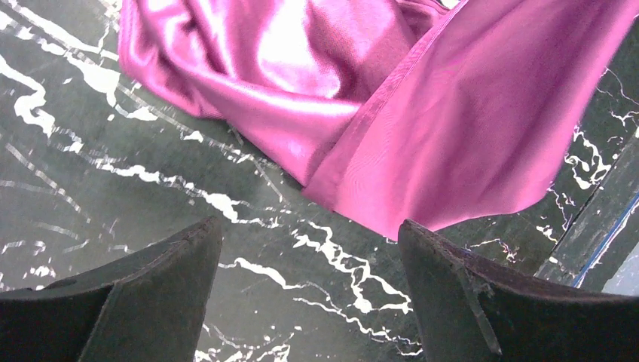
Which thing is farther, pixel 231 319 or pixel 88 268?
pixel 231 319

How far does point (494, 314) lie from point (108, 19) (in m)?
0.235

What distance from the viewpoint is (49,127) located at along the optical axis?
194mm

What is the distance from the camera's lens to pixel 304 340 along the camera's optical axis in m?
0.296

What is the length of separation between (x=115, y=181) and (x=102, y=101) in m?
0.051

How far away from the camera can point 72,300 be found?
0.058m

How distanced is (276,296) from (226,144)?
0.440ft

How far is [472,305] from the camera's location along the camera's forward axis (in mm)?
80

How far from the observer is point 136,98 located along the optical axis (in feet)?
0.669

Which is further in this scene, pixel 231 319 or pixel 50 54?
pixel 231 319

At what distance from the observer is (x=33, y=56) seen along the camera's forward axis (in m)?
0.183

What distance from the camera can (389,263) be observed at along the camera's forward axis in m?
0.300

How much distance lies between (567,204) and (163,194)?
1.313 feet

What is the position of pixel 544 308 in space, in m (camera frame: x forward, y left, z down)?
(0.055, -0.040, 0.021)

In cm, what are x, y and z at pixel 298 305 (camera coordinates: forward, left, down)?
(28.3, 1.4, 10.6)

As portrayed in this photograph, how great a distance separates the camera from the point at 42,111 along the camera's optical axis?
19.1 centimetres

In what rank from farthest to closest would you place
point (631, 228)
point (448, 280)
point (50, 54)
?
point (631, 228) > point (50, 54) > point (448, 280)

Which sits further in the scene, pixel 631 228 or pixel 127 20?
pixel 631 228

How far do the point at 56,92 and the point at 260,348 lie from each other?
243 mm

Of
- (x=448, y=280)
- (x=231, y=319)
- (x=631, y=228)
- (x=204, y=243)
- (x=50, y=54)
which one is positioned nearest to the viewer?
(x=448, y=280)

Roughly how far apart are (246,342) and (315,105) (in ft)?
0.701

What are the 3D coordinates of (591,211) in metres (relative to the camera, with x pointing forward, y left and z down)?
(0.366, -0.317, 0.031)

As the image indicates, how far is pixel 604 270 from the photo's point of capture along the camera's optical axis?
403 mm
